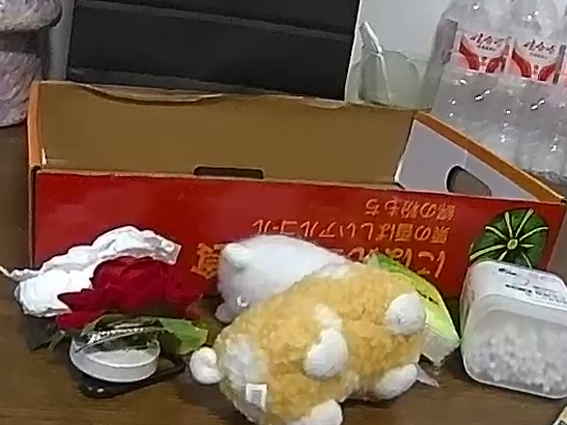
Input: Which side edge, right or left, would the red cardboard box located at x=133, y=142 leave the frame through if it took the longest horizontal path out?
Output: right
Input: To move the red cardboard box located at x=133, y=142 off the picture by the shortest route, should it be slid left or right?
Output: left
